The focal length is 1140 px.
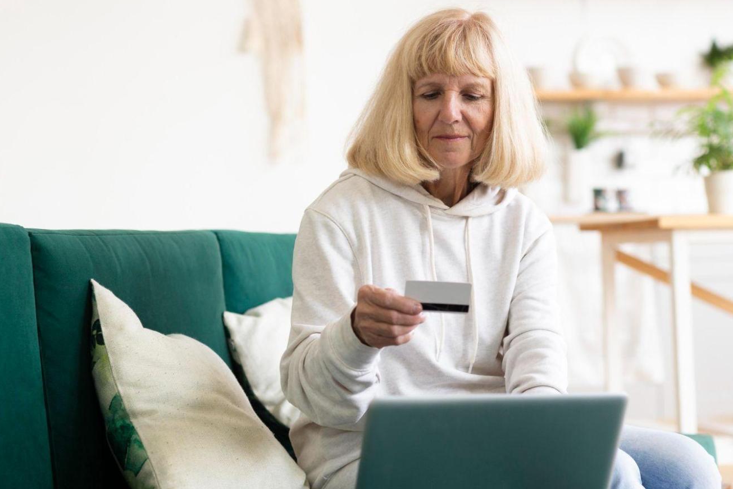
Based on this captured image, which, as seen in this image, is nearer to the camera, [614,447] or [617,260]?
[614,447]

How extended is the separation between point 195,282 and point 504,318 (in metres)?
0.60

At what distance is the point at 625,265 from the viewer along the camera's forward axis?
4.10 meters

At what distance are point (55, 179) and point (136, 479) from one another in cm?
290

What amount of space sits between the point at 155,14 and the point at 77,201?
2.56 feet

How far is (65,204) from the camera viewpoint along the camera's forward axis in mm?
4355

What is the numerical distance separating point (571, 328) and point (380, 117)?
292 cm

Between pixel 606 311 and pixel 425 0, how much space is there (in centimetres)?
170

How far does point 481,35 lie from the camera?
1.76m

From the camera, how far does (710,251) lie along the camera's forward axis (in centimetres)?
459

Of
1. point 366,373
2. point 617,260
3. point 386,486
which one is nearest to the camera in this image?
point 386,486

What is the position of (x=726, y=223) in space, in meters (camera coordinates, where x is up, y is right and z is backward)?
(0.05, 0.94, -2.92)

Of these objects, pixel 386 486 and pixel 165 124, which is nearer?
pixel 386 486

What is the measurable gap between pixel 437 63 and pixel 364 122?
15cm

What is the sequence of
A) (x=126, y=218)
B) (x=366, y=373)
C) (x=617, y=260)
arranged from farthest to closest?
(x=126, y=218), (x=617, y=260), (x=366, y=373)

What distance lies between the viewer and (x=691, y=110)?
460cm

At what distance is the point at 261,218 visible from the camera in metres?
4.48

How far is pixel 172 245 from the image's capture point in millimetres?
2016

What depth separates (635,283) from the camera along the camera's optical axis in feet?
14.8

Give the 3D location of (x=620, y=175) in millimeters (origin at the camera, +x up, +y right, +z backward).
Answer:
(286, 1055, -4669)

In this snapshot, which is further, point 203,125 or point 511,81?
point 203,125

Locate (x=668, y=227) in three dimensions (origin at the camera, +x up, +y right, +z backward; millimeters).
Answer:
(43, 780, -2902)

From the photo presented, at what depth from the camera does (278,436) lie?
217 centimetres
